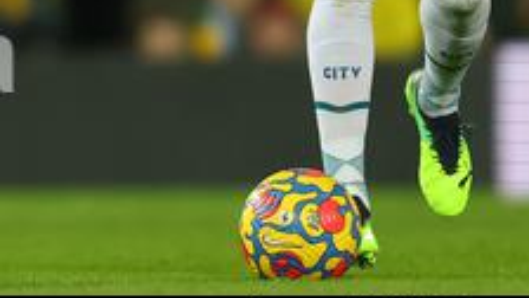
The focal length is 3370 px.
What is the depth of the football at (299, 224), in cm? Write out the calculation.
Opposite edges: (239, 223), (359, 223)
Physical size ≈ 31.6 cm
Apparent size = 359 − 239 = 120 px
Distance = focal length × physical size ÷ apparent size = 3370 × 31.6 ÷ 120 = 887.4 cm
